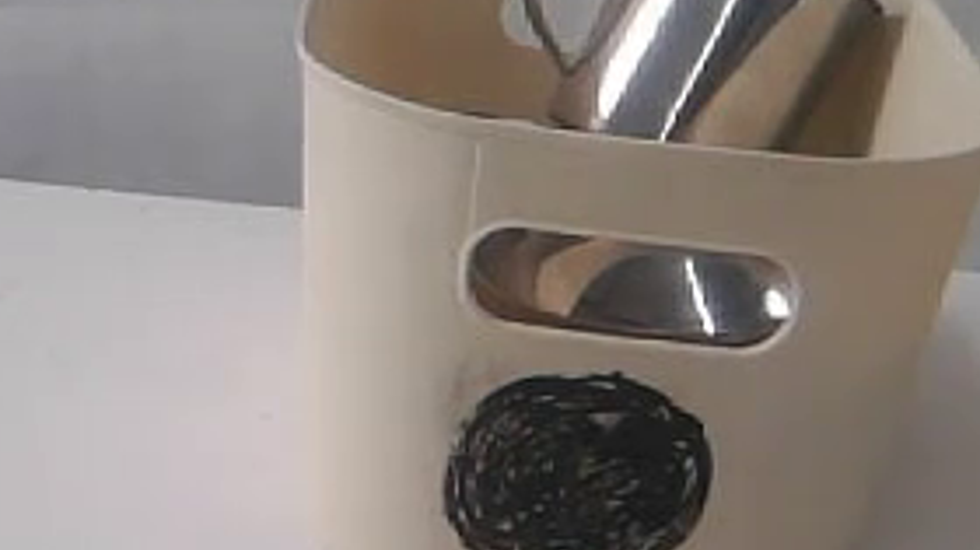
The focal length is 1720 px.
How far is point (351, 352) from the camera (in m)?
0.437
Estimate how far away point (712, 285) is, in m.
0.427
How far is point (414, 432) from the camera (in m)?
0.438
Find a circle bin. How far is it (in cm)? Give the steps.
Position in the image: (519, 467)
Endpoints: (306, 229), (935, 304)
Size in pixels = √((935 - 306)² + (304 - 229)²) = 633 px
True size ≈ 15.5 cm
Depth = focal length · true size / size in pixels = 1720 · 15.5 / 633 = 42.1 cm
